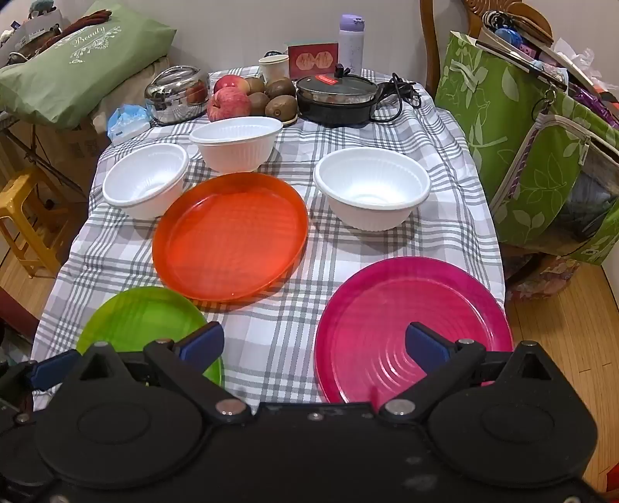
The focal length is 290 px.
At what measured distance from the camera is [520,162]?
365mm

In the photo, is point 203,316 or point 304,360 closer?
point 304,360

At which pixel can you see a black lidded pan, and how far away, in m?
[337, 97], 0.449 m

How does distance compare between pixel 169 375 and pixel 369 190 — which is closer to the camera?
pixel 169 375

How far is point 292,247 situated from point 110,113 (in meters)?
0.64

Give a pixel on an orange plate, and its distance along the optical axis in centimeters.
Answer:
(232,236), 33.7 centimeters

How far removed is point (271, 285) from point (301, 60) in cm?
65.0

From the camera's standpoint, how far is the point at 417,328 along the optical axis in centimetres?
11.9

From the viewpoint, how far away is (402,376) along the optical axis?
9.45 inches

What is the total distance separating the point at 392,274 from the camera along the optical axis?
0.29 metres

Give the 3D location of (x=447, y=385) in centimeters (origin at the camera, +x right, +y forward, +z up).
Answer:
(3.2, 6.2, -3.3)

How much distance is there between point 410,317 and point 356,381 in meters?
0.09

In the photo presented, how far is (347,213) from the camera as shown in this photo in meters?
0.30

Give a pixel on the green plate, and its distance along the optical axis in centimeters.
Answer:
(143,321), 27.4 centimeters

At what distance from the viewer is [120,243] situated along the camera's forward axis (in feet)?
1.10

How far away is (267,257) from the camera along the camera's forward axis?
0.32 metres

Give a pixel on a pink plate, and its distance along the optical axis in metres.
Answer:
[410, 313], 0.276 metres

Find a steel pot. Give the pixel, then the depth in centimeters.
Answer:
(178, 93), 48.3 centimeters

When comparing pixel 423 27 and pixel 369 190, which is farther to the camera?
pixel 423 27

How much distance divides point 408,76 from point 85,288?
3.224ft

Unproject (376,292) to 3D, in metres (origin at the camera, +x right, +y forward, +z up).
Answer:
(0.060, 0.291, -0.039)

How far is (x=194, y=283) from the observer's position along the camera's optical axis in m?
0.30
